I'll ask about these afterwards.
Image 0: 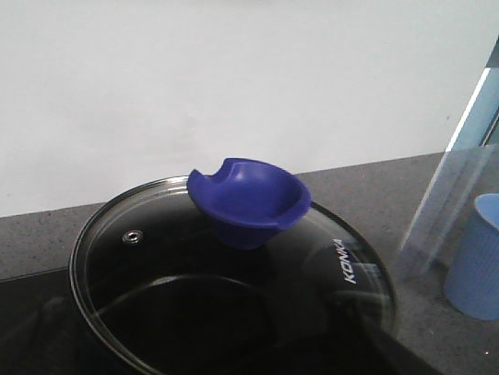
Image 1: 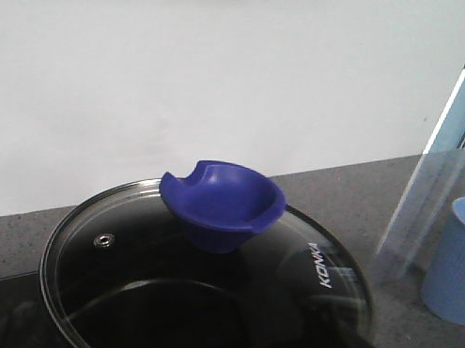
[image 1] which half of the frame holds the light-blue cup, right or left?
Right
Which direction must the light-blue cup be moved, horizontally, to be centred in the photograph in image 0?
Left
